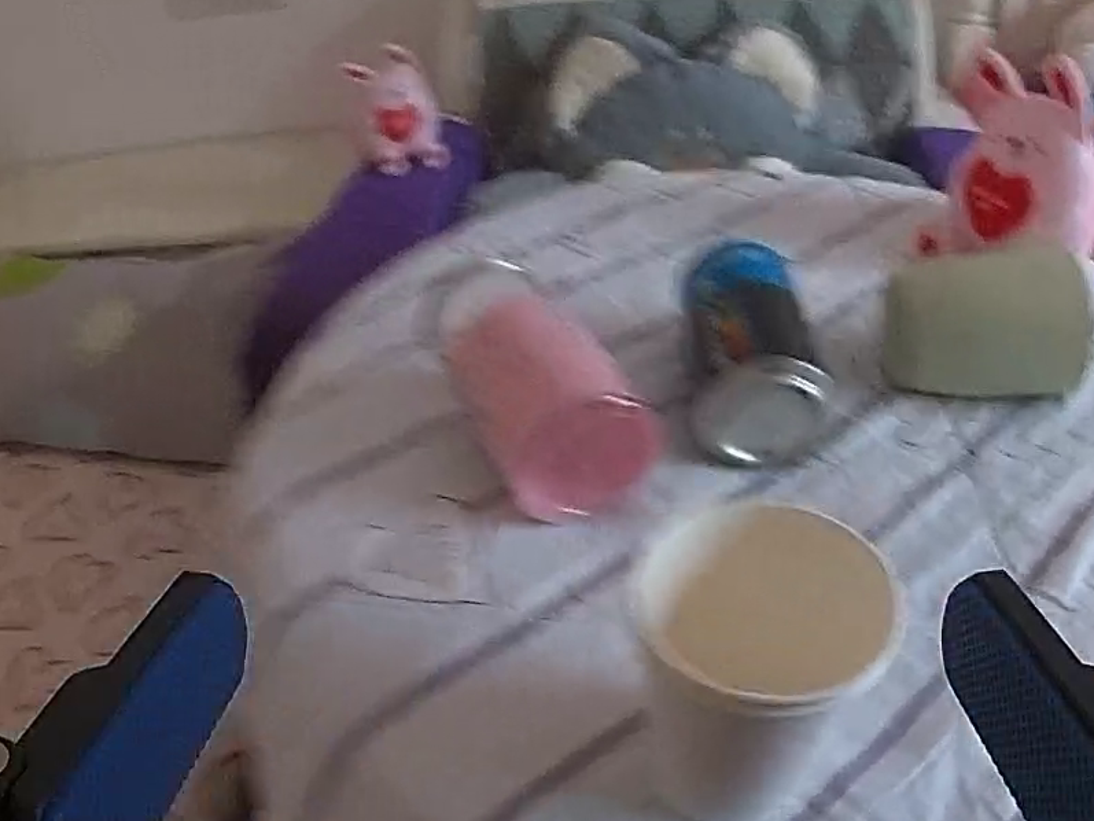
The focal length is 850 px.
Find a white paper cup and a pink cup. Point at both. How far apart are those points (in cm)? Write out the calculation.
White paper cup: at (766, 676), depth ≈ 19.4 cm
Pink cup: at (553, 401), depth ≈ 32.8 cm
Offset in the image plane ≈ 8.2 cm
Depth offset = 32.8 − 19.4 = 13.4 cm
Straight-line distance = √(offset in the image plane² + depth offset²) = √(8.2² + 13.4²) = 15.7 cm
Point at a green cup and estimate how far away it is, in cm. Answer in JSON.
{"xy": [986, 326], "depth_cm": 37.7}
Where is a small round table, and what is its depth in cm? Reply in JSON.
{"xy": [1089, 532], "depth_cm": 31.8}
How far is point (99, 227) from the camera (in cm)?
124.4
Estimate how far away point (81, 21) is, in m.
1.374
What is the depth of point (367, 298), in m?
0.515
